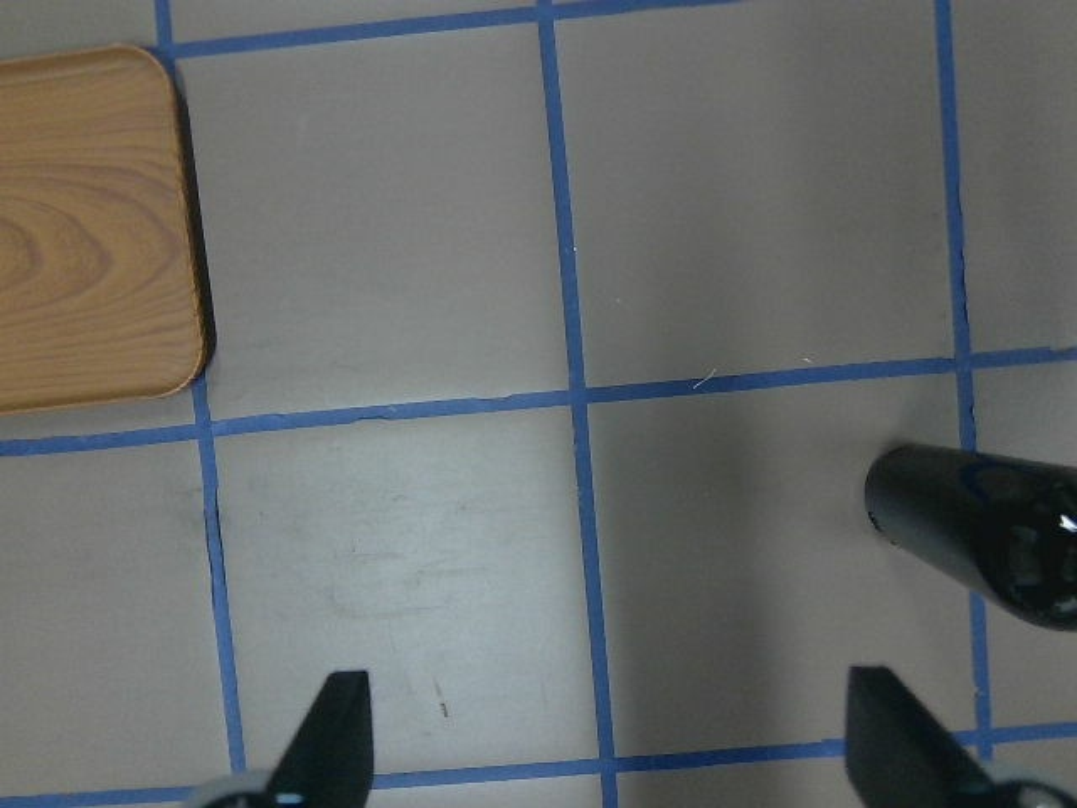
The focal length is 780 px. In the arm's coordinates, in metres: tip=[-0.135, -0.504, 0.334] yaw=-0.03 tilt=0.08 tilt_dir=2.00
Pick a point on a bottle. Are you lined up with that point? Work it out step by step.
Bottle: pixel (993, 520)
Going straight down, the gripper lands at: (582, 480)
Error right in the image ≈ 0.181 m
Error up in the image ≈ -0.001 m
Image right, in the arm's axes = (cos(yaw), sin(yaw)) = (cos(-0.03), sin(-0.03)) = (1.000, -0.030)
Image up, in the arm's axes = (-sin(yaw), cos(yaw)) = (0.030, 1.000)
Move = error right · image right + error up · image up = 0.181 · (1.000, -0.030) + (-0.001) · (0.030, 1.000) = (0.181, -0.006) m
Target = tip + move = (-0.135, -0.504) + (0.181, -0.006) = (0.046, -0.510) m
Length of the move = √(0.181² + (-0.006)²) = 0.181 m
Lined up (within 0.02 m)? 0.181 ≥ 0.02, so no
